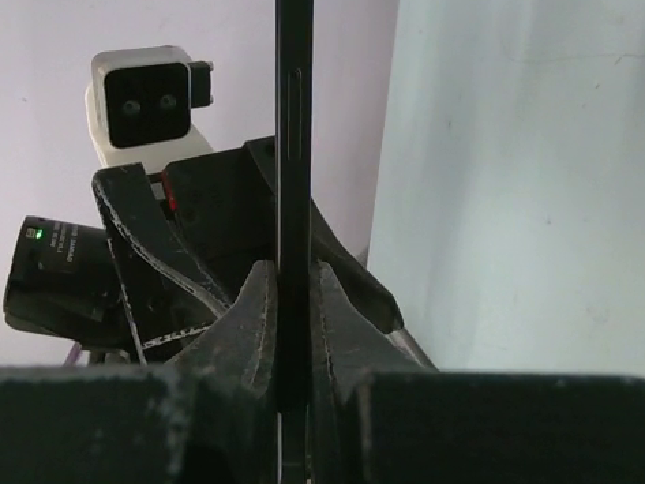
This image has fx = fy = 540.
Comparing point (237, 255) with point (375, 143), the nearer to the camera is point (237, 255).
The segment joining point (237, 255) and point (371, 134) has a length of 54.3 cm.
Seen from the camera, of point (371, 134) and point (476, 18) the further one is point (371, 134).
Point (117, 23) has a depth from the camera of 61.2 cm.
In this image, the depth of point (398, 213) is roughly 67.2 cm.
